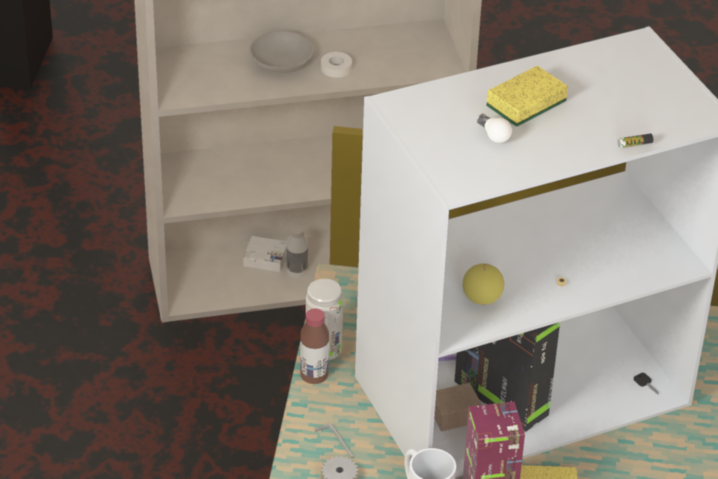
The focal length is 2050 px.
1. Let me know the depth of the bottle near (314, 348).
about 10.9 feet
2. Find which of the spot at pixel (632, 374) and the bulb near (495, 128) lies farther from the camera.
the spot at pixel (632, 374)
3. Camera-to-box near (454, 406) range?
about 10.7 feet
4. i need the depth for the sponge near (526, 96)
about 9.7 feet
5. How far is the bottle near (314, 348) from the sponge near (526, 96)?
about 2.0 feet
